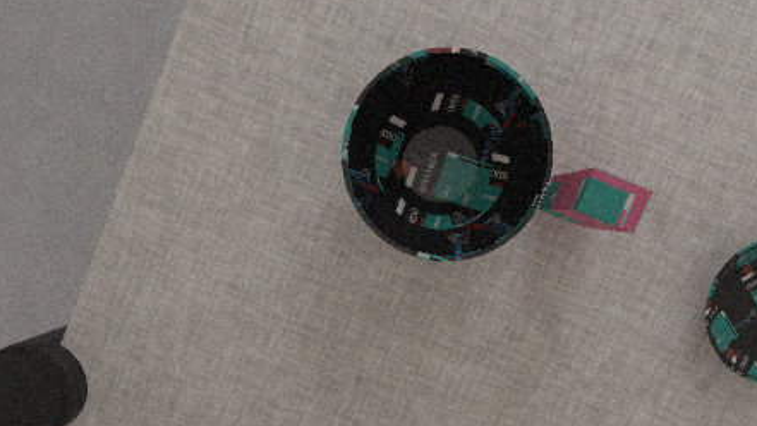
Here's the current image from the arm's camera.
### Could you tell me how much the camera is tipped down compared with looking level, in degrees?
about 88°

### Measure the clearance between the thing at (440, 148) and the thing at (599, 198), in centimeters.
about 1.8 cm

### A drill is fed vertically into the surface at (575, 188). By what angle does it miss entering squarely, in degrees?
about 90°

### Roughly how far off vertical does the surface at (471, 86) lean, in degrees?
about 30°

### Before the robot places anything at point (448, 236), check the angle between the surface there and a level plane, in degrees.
about 60°

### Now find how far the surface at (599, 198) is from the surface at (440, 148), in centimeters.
about 15.5 cm

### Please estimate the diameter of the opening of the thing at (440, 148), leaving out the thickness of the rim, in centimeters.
about 15.0 cm

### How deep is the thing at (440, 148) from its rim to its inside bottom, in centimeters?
about 7.7 cm

